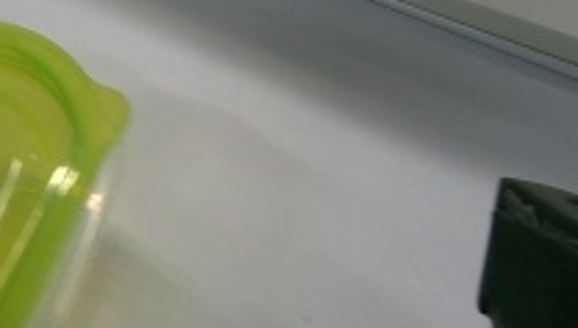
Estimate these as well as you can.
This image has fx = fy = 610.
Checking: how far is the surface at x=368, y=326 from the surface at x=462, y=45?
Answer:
10.2 centimetres.
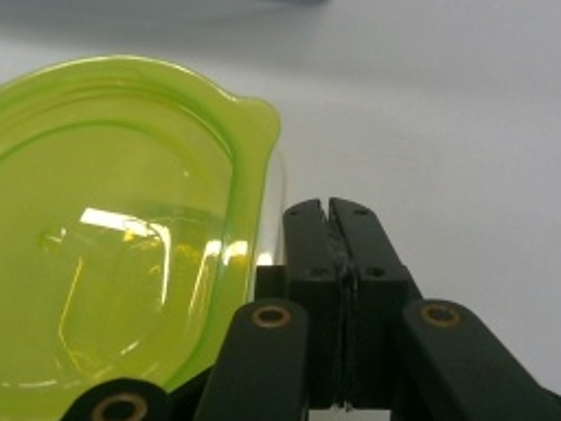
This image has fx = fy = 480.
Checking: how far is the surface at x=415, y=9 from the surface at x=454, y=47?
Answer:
2.5 centimetres.
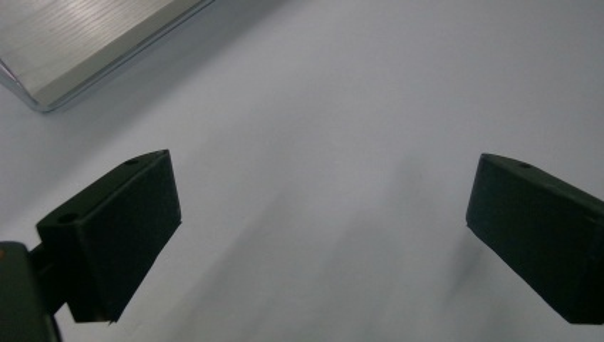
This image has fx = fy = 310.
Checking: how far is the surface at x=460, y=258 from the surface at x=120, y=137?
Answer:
16.7 centimetres.
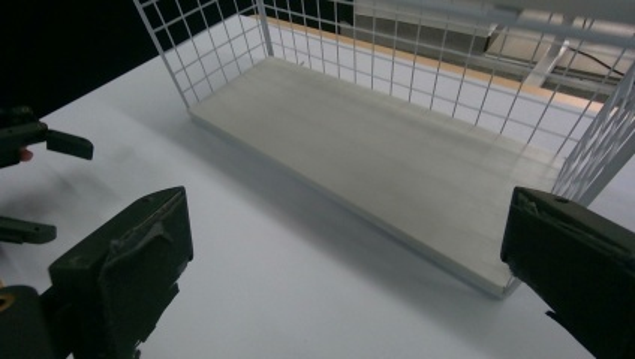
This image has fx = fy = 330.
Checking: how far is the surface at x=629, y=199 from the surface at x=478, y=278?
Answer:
16.0 centimetres.
